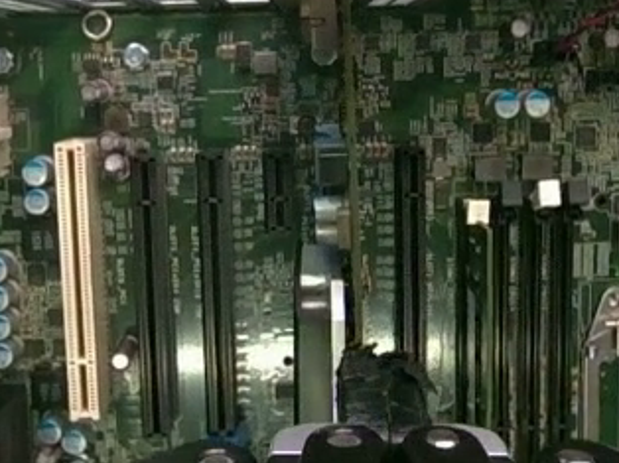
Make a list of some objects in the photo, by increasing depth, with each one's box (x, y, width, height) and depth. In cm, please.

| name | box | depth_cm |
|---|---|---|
| white PCI slot | [53, 138, 57, 282] | 23.4 |
| blue silver capacitor | [20, 156, 33, 31] | 23.5 |
| blue silver capacitor | [22, 187, 29, 30] | 23.6 |
| blue silver capacitor | [524, 89, 28, 31] | 23.8 |
| blue silver capacitor | [491, 89, 31, 31] | 23.9 |
| black RAM slot | [262, 150, 32, 82] | 24.0 |
| blue silver capacitor | [35, 416, 28, 31] | 24.2 |
| black RAM slot | [392, 146, 36, 217] | 24.4 |
| black RAM slot | [128, 156, 49, 279] | 24.5 |
| black RAM slot | [195, 154, 44, 277] | 24.5 |

